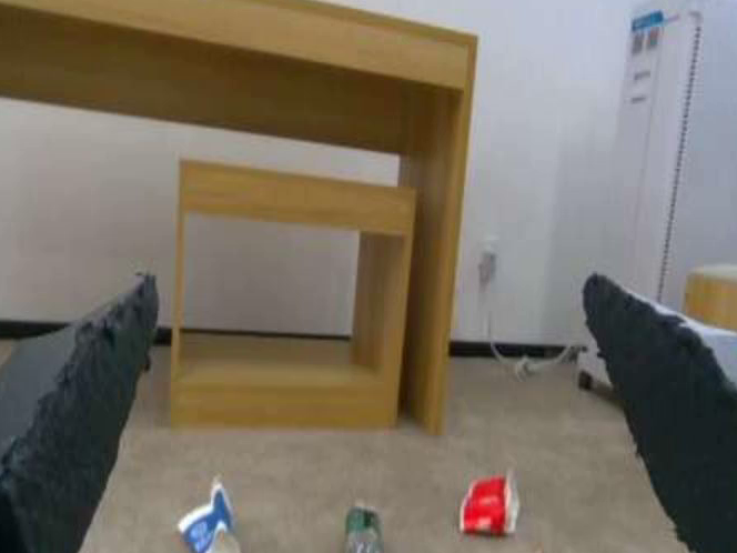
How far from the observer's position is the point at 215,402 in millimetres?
1224

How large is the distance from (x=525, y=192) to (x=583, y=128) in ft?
1.03

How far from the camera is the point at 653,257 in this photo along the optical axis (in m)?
1.69

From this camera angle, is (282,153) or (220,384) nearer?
(220,384)

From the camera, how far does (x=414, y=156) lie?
1537 mm

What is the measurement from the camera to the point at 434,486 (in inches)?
44.81

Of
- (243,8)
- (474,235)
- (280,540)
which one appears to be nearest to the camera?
(280,540)

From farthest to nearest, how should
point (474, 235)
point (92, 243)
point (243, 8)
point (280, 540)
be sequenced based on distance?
1. point (474, 235)
2. point (92, 243)
3. point (243, 8)
4. point (280, 540)

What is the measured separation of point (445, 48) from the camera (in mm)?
1292

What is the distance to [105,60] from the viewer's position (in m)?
1.32

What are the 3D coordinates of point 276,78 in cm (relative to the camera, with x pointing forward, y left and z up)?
(146.9, 25.4, 40.8)

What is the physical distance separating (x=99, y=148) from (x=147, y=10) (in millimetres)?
676

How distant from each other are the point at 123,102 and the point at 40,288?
57.5cm

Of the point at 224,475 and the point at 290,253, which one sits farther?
the point at 290,253

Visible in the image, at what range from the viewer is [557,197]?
217.8 centimetres

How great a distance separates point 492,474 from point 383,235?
0.54 m

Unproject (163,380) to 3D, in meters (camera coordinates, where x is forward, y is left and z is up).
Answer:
(1.443, 0.570, -0.216)

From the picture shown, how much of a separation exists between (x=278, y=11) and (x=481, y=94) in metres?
1.06

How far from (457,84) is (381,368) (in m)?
0.56

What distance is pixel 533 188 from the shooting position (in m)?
2.14

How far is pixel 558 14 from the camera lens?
82.88 inches

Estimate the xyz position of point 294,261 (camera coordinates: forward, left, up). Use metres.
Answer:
(1.843, 0.258, 0.038)

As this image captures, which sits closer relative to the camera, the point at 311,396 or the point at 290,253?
the point at 311,396
